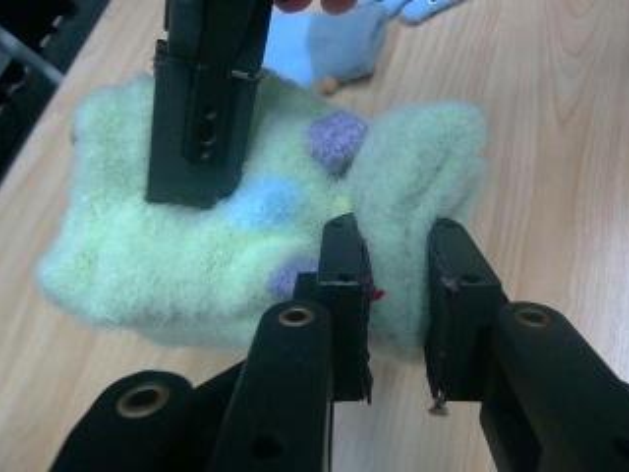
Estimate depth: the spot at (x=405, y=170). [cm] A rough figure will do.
10 cm
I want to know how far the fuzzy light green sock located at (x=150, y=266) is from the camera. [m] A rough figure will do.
0.10 m
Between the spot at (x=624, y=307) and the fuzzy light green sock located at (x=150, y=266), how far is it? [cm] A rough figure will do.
19 cm
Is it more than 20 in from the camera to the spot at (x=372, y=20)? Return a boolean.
false
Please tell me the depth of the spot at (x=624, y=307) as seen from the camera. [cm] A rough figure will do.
17 cm
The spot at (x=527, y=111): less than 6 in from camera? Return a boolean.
false
